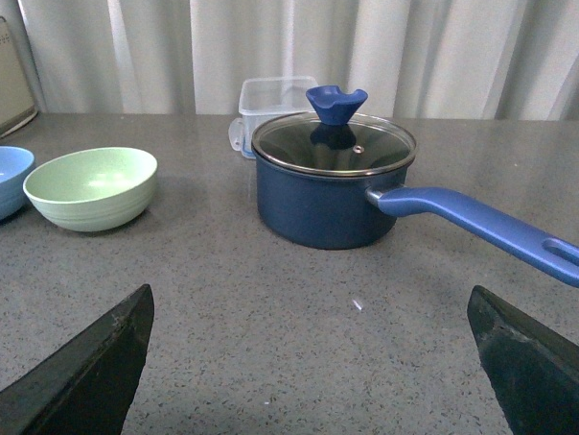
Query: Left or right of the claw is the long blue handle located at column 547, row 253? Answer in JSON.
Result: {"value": "right"}
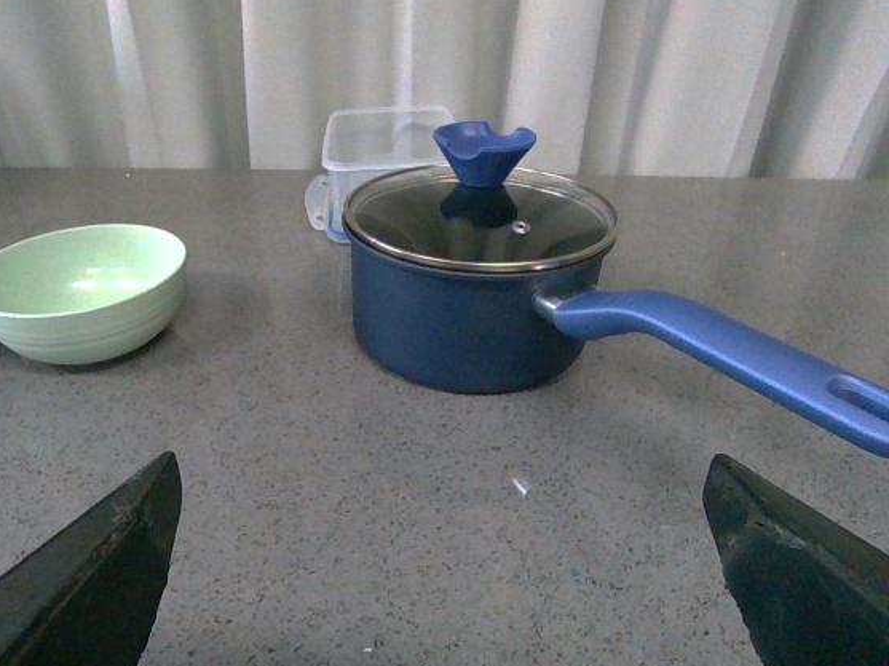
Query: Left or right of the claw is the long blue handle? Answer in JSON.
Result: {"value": "right"}
